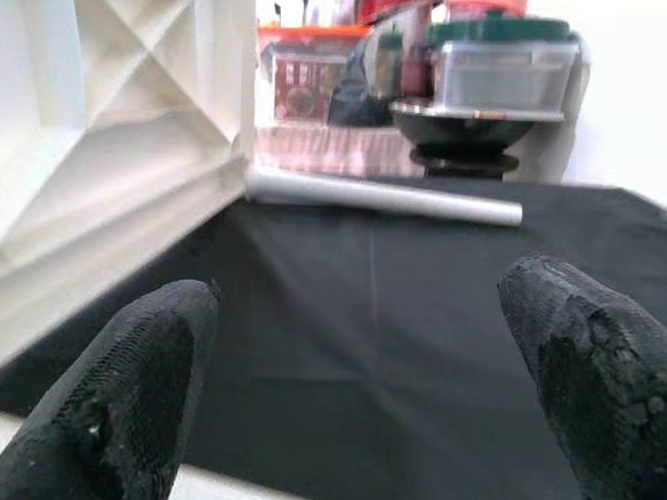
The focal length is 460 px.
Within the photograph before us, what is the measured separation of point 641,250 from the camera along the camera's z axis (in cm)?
52.7

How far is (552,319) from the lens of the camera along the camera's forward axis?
8.2 cm

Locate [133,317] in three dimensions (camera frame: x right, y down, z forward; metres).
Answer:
(-0.033, 0.011, 0.076)

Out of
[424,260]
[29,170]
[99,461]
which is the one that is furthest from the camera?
[424,260]

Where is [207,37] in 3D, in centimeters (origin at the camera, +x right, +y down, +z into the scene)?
(-11.0, -18.6, 39.8)

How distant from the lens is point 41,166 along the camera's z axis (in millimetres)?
238

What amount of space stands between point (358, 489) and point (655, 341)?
6.97 inches

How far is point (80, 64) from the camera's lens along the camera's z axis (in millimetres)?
251

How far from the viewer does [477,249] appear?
1.647 feet

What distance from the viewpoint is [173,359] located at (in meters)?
0.077

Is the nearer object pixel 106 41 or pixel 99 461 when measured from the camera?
pixel 99 461

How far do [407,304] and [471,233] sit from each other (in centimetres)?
20.8

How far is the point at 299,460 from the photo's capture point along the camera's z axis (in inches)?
8.80

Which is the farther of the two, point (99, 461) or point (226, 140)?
point (226, 140)

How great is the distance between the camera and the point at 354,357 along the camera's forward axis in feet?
1.003

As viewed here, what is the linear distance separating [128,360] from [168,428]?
0.015 m

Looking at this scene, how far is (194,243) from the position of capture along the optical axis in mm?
460

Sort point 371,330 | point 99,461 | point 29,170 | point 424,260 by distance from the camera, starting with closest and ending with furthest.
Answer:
point 99,461
point 29,170
point 371,330
point 424,260

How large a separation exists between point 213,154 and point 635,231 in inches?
20.64

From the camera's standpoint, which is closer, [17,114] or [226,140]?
[17,114]

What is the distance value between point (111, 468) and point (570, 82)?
1.164 m

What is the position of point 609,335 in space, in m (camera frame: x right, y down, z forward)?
(0.040, 0.012, 0.069)

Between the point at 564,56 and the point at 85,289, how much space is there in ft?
3.289
